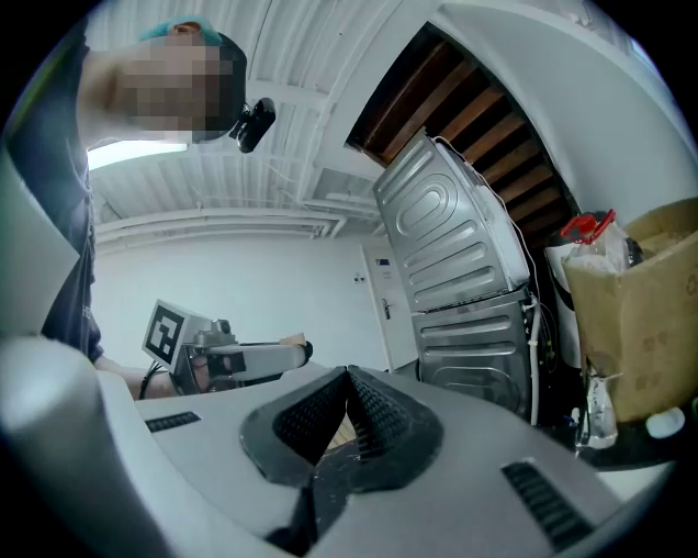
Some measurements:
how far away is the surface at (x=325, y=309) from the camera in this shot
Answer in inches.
84.0 inches
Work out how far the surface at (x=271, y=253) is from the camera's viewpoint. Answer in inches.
81.0 inches
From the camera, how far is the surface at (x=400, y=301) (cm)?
267.2 centimeters
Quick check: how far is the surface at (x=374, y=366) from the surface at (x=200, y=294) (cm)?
242.2 centimeters
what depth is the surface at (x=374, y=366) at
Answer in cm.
217.3 centimeters
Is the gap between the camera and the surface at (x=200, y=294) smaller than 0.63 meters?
No
